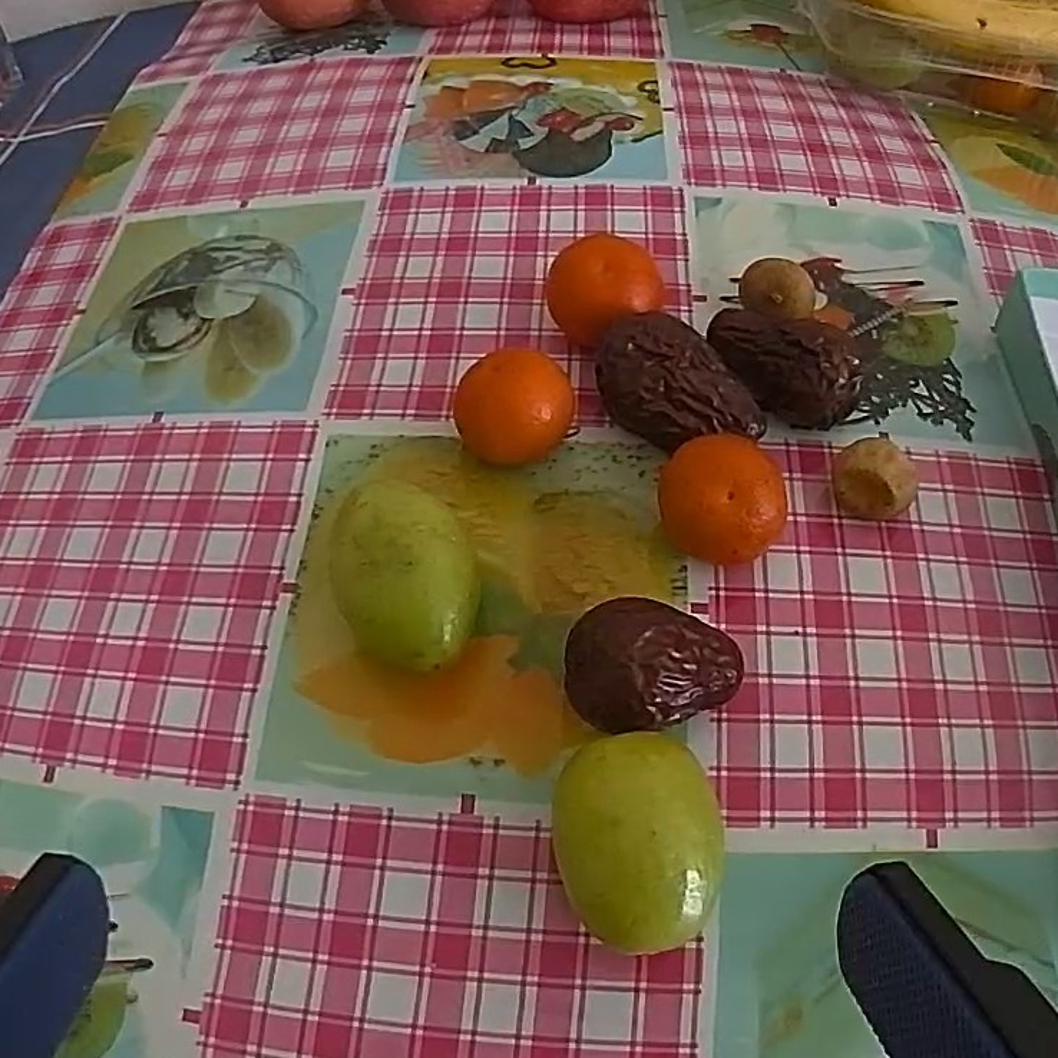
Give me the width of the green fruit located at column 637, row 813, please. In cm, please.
3.7
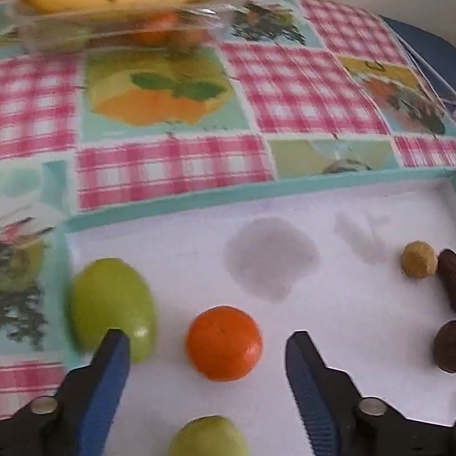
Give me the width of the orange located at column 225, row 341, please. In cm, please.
3.5
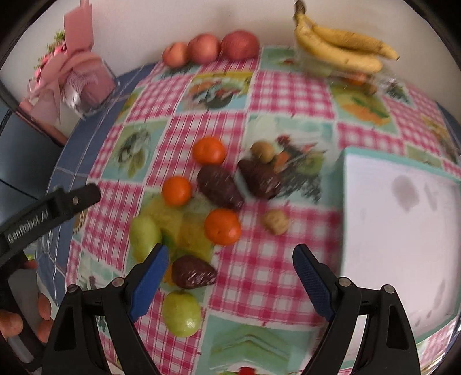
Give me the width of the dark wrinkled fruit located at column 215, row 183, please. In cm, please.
3.2
